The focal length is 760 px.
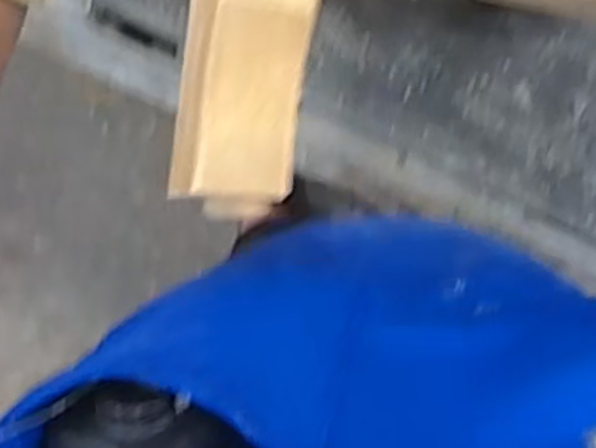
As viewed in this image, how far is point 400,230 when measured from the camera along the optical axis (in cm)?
43.1

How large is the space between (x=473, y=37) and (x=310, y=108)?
17.6cm

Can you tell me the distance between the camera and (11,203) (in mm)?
1550

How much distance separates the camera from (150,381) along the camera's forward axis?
23.8 centimetres

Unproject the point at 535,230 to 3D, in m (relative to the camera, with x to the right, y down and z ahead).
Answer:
(0.238, 0.007, 0.726)

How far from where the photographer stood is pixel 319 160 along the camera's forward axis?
743 millimetres

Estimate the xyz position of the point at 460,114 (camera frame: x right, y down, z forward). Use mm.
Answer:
(162, -109, 732)

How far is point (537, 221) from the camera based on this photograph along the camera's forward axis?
0.72 metres

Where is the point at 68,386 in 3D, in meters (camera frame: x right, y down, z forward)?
(-0.064, 0.046, 0.240)

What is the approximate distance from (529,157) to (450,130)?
83mm

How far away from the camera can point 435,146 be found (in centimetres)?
73.9

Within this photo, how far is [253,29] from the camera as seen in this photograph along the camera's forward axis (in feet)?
0.82

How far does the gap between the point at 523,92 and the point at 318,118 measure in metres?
0.20

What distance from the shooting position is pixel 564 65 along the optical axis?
0.71 meters

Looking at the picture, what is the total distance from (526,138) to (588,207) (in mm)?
93

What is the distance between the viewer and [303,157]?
74.6 cm

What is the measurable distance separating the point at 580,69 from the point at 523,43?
62 millimetres
